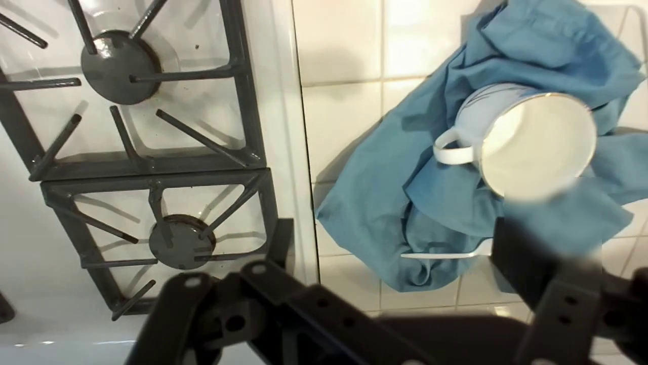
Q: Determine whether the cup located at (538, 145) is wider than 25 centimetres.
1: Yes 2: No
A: 2: No
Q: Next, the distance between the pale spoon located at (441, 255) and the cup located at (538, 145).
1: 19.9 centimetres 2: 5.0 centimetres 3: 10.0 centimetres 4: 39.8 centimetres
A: 1: 19.9 centimetres
